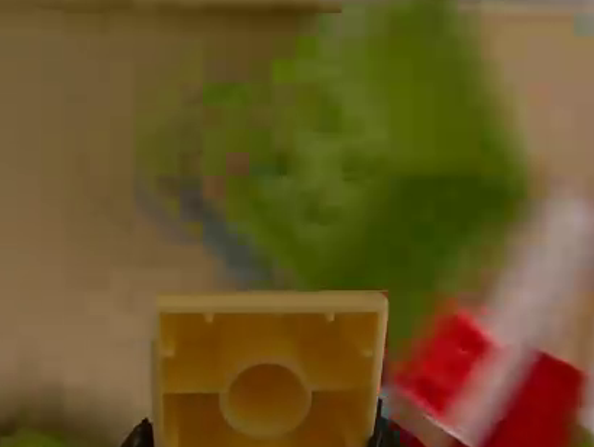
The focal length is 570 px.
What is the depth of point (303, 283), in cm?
12.2
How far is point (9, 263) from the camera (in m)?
0.13
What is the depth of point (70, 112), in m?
0.13
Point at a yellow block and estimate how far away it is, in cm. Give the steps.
Pixel: (262, 436)
Opposite edges: (155, 442), (367, 442)
Size in the image = 367 - 155 = 212 px
Real size ≈ 3.0 cm
Distance from the camera = focal length × real size / size in the image = 570 × 3.0 / 212 = 8.1 cm
